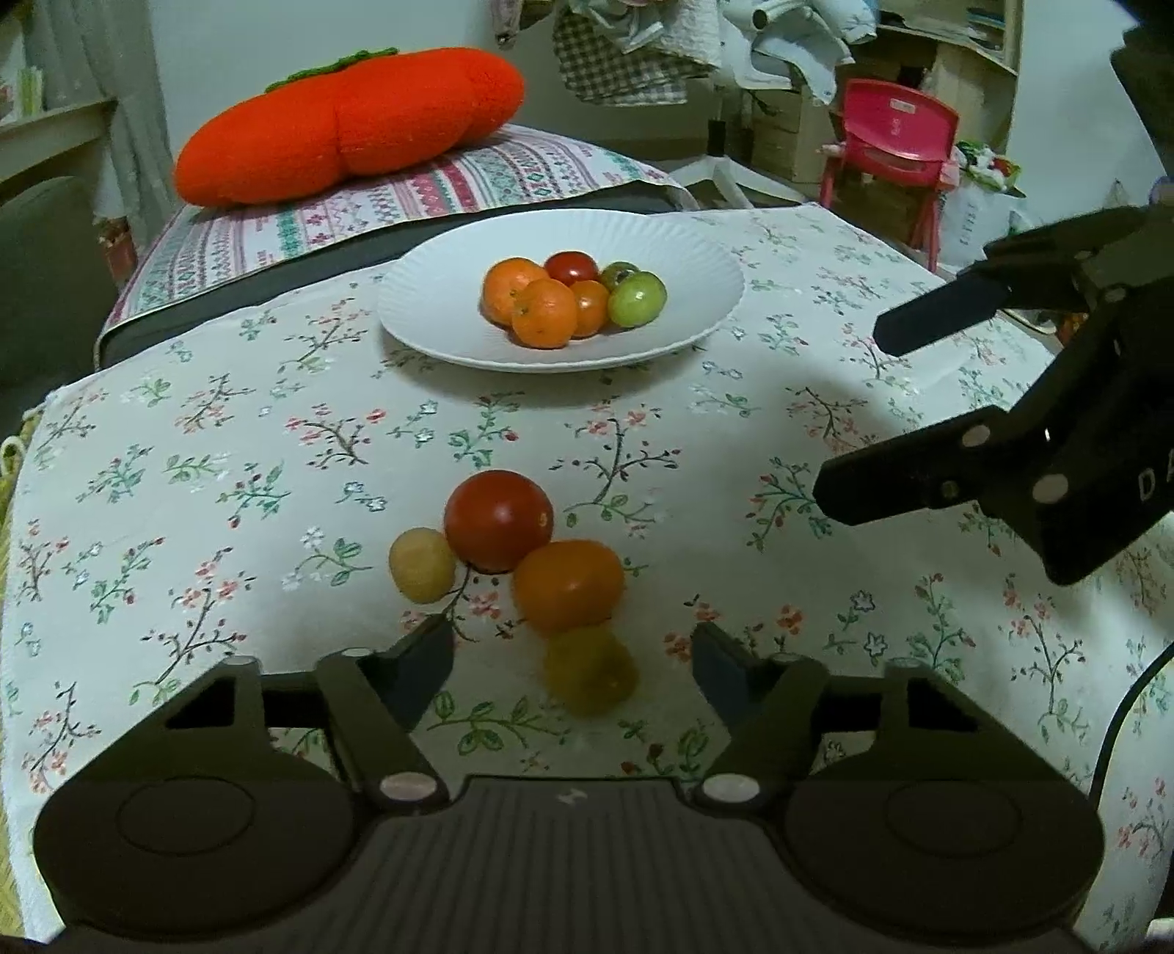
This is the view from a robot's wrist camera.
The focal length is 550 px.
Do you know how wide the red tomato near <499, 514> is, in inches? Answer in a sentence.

The red tomato near <499, 514> is approximately 1.5 inches in width.

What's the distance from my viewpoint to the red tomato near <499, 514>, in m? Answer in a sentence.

The z-distance from the camera to the red tomato near <499, 514> is 0.186 meters.

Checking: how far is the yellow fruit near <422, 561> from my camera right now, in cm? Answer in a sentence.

The estimated depth of the yellow fruit near <422, 561> from the camera is 18.7 centimeters.

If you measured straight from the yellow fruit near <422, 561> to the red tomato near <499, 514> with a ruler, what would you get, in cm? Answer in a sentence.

Going straight from the yellow fruit near <422, 561> to the red tomato near <499, 514> covers 3.2 centimeters.

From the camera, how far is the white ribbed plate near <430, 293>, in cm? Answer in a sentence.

The camera is separated from the white ribbed plate near <430, 293> by 30.5 centimeters.

